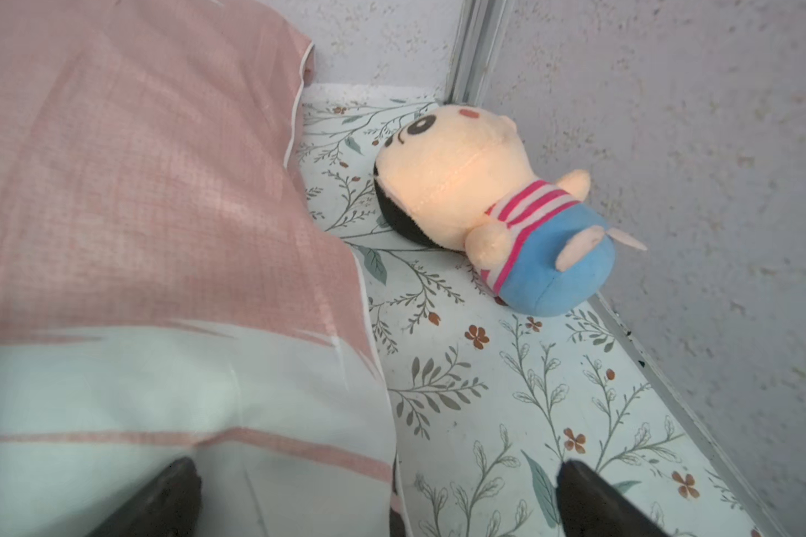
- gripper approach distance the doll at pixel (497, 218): 16.5 centimeters
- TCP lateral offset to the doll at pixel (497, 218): 7.3 centimeters right
